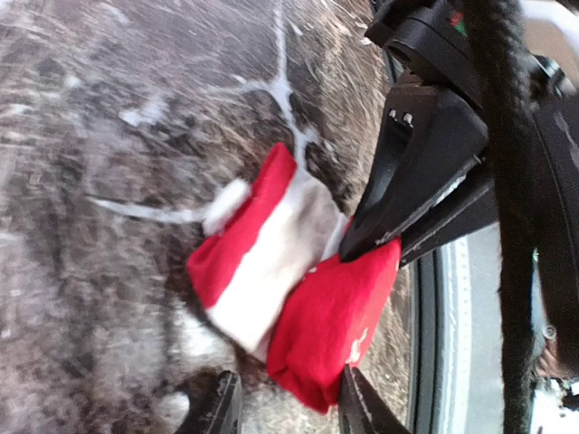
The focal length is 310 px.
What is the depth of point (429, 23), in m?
0.061
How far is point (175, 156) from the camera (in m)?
0.101
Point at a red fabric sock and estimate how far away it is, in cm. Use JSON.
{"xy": [328, 320], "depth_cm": 9.5}
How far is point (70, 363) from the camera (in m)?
0.066
